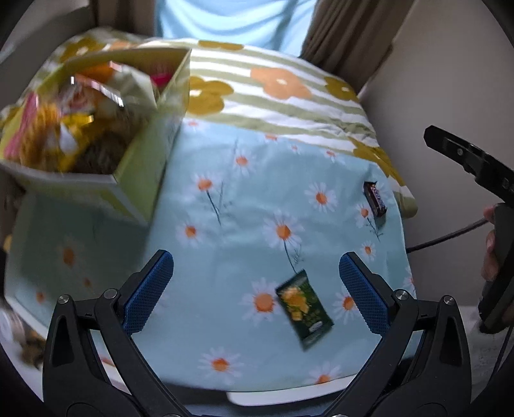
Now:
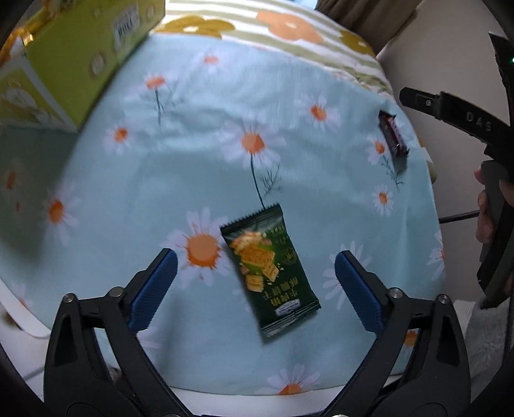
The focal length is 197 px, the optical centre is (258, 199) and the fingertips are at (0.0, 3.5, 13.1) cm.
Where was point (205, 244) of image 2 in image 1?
[265, 299]
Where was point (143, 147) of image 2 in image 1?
[212, 242]
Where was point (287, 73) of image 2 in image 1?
[296, 165]
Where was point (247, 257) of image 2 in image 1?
[290, 302]
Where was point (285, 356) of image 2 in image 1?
[318, 356]
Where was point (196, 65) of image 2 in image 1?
[231, 166]
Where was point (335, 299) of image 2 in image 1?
[342, 318]
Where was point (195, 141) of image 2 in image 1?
[247, 235]
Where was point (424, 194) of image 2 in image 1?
[398, 241]
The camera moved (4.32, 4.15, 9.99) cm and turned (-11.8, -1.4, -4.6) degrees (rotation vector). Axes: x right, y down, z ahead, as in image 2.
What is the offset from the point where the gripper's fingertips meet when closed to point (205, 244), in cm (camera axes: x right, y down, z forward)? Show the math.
Same point in image 1: (265, 299)
Lens distortion: small
With the camera's turn undone = (265, 299) rotated by (11.8, 1.4, 4.6) degrees = (263, 253)
Parallax in x = 263 - 205 = 58 px
Pixels from centre = 263 - 258 = 5 px
Depth = (focal length * move right - pixels from centre * move ahead) / parallax = (197 * 4.32 - 5 * 9.99) / 58 = (851.04 - 49.95) / 58 = 801.09 / 58 = 13.8 cm
Right of the camera ≈ -3.9 cm
Down from the camera ≈ 3.3 cm
Offset = (right, down, depth) - fingertips = (-3.9, 3.3, 13.8) - (0.0, 3.5, 13.1) = (-3.9, -0.2, 0.7) cm
Between the fingers? maybe
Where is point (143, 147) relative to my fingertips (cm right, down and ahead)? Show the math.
Same point in image 1: (212, 242)
Lens distortion: too large to triangulate
Depth ≈ 13.7 cm
Right of the camera ≈ -9.4 cm
Down from the camera ≈ -4.2 cm
Offset = (right, down, depth) - fingertips = (-9.4, -4.2, 13.7) - (0.0, 3.5, 13.1) = (-9.4, -7.7, 0.6) cm
Between the fingers? no
